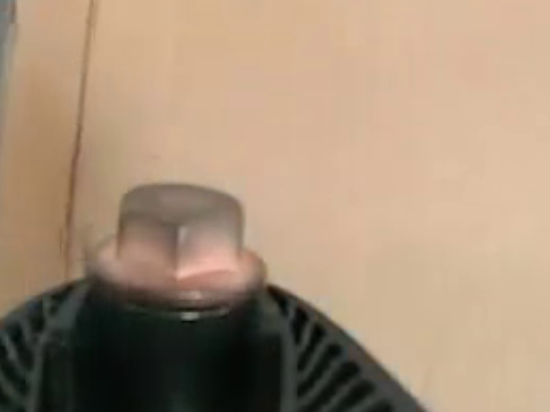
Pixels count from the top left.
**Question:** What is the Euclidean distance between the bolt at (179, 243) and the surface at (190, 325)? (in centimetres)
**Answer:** 0.9

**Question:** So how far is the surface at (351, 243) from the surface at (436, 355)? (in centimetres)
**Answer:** 2.7

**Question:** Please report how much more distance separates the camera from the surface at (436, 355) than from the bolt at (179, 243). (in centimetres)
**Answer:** 8.4

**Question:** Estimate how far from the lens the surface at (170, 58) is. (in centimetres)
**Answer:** 20.7

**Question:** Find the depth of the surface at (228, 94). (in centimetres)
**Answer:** 20.5

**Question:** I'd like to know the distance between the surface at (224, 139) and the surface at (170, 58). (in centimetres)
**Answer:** 2.2

